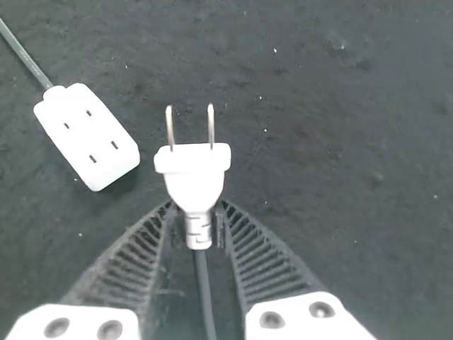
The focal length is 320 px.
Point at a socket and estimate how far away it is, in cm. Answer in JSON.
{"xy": [85, 134], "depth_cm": 15.2}
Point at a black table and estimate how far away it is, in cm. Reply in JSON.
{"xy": [339, 106], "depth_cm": 22.2}
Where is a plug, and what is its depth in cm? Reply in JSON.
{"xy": [192, 170], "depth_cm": 10.9}
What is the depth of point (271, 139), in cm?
20.2
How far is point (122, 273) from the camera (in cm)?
8.8
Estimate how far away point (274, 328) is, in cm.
7.5
